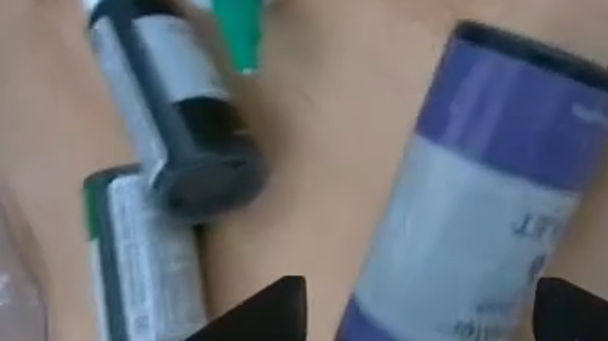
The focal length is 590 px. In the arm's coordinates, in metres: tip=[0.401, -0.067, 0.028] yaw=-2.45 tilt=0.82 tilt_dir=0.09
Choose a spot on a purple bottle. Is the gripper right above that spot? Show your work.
Purple bottle: at (523, 104)
Where the gripper would land: (419, 304)
Error right in the image ~ 0.022 m
Error up in the image ~ 0.035 m
Image right, in the arm's axes = (cos(yaw), sin(yaw)) = (cos(-2.45), sin(-2.45)) = (-0.770, -0.638)
Image up, in the arm's axes = (-sin(yaw), cos(yaw)) = (0.638, -0.770)
Move = error right * image right + error up * image up = 0.022 * (-0.770, -0.638) + 0.035 * (0.638, -0.770) = (0.005, -0.041) m
New position = tip + move = (0.401, -0.067) + (0.005, -0.041) = (0.406, -0.108) m
Distance to move = sqrt(0.005**2 + (-0.041)**2) = 0.041 m
Lined up (within 0.02 m)? 0.041 >= 0.02, so no
